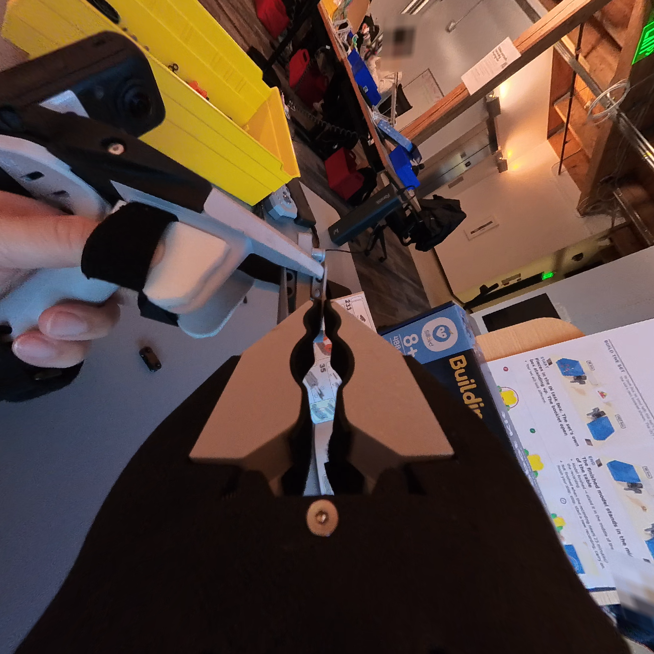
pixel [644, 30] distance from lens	244.6 centimetres.
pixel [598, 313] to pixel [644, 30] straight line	271.9 centimetres.
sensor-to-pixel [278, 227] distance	50.7 centimetres.
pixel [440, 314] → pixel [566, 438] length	23.4 centimetres.
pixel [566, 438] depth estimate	36.1 centimetres.
